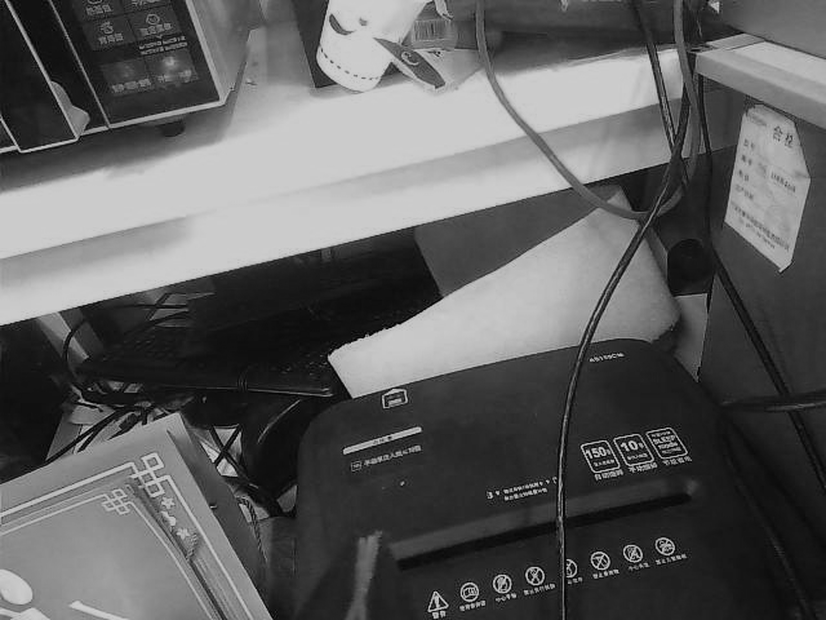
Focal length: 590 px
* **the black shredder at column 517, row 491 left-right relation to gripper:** Right
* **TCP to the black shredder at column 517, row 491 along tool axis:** 234 mm
